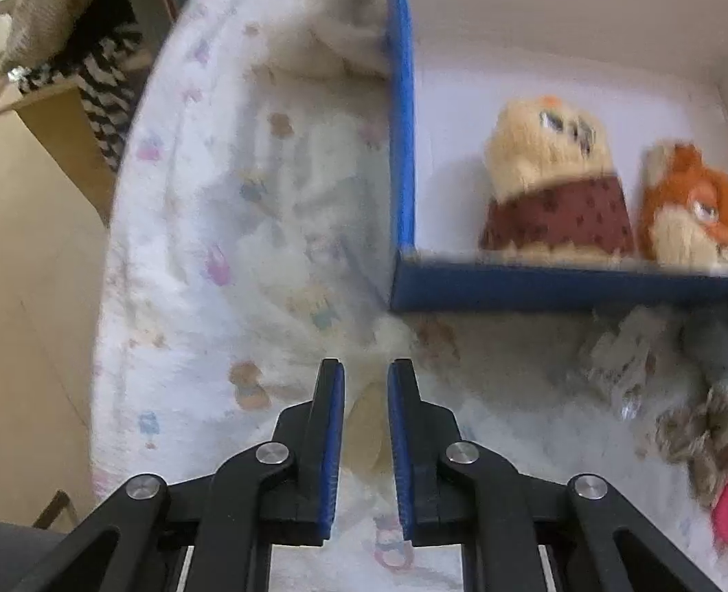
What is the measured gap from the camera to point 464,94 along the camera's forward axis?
27.3 cm

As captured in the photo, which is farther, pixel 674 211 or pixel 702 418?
pixel 674 211

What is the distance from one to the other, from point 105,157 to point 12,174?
867 millimetres

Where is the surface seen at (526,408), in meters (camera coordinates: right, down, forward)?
(0.085, 0.061, 0.208)

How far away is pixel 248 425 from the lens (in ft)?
0.67

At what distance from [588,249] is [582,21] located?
0.650 feet

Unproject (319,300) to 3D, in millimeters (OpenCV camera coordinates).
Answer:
(-25, 3, 235)

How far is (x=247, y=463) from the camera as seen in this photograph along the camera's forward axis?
0.253 feet

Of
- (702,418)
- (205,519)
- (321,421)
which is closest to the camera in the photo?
(205,519)

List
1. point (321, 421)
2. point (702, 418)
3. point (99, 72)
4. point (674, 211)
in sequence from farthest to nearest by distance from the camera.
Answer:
point (99, 72)
point (674, 211)
point (702, 418)
point (321, 421)

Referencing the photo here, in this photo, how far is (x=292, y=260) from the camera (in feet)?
0.81

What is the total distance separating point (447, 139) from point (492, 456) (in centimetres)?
23.4

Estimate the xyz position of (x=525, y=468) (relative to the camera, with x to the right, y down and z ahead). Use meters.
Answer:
(0.082, 0.090, 0.194)

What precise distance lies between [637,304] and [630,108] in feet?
0.59

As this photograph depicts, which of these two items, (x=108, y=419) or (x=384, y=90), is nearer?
(x=108, y=419)

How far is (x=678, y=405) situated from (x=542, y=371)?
3.87 inches

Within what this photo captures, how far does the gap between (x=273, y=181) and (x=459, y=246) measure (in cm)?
13.1

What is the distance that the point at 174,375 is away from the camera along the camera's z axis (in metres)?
0.20

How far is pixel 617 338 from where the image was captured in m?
0.20

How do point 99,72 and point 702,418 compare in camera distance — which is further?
point 99,72

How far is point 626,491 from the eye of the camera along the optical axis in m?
0.18

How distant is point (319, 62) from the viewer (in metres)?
0.31

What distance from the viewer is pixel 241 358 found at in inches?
8.64
